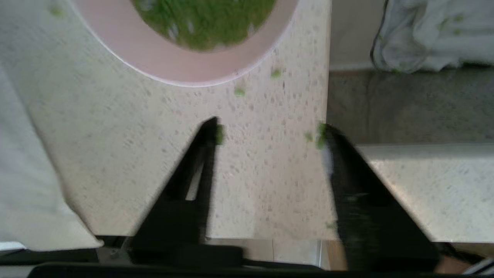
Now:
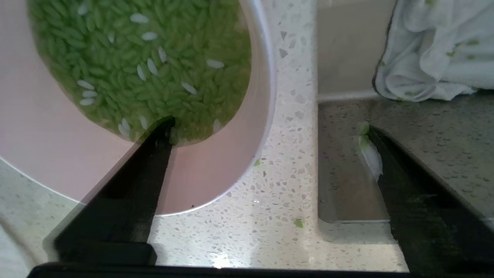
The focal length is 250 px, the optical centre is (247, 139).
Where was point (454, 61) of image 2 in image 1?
[443, 35]
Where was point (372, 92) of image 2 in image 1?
[370, 64]
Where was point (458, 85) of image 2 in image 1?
[445, 58]
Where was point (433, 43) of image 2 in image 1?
[424, 17]
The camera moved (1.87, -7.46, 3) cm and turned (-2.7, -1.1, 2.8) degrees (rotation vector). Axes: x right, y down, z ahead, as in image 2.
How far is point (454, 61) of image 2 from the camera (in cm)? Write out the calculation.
In image 1: (443, 35)
Lens distortion: small
With the camera's turn undone = (443, 35) rotated by (2.7, 1.1, -2.8) degrees = (450, 9)
Parallax in y = 9 − 61 = -52 px
Pixels from centre = 9 − 139 = -130 px
Depth = (focal length × move down − pixels from centre × move ahead) ÷ parallax = (250 × (-7.46) − (-130) × 3) ÷ (-52) = (-1865 − (-390)) ÷ (-52) = -1475 ÷ (-52) = 28.4 cm
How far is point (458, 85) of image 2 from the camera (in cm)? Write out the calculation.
In image 1: (445, 58)
Lens distortion: small
With the camera's turn undone = (445, 58) rotated by (2.7, 1.1, -2.8) degrees = (452, 33)
Parallax in y = 33 − 85 = -52 px
Pixels from centre = 33 − 139 = -106 px
Depth = (focal length × move down − pixels from centre × move ahead) ÷ parallax = (250 × (-7.46) − (-106) × 3) ÷ (-52) = (-1865 − (-318)) ÷ (-52) = -1547 ÷ (-52) = 29.8 cm
